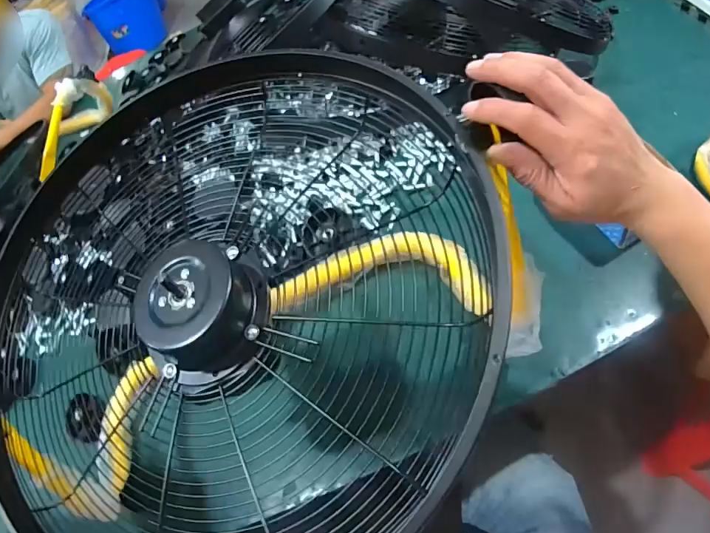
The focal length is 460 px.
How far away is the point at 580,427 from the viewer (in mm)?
1026

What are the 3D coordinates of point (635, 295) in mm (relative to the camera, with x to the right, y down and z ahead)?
(319, 28, 449)

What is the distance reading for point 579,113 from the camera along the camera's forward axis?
0.233m

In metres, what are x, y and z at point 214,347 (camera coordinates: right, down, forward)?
(-0.103, 0.055, 0.314)

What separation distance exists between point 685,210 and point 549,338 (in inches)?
9.71

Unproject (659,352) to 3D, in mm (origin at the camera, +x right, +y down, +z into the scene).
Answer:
(781, 210, 967)

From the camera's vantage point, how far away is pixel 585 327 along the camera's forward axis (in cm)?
45.2

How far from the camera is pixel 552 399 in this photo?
1.079 metres

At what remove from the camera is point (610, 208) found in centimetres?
25.3

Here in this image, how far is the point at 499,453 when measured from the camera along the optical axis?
104.3cm

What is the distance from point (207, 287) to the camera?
30.2 cm

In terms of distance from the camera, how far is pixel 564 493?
1.631 ft

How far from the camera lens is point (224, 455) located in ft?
0.913

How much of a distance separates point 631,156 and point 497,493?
47.9 centimetres
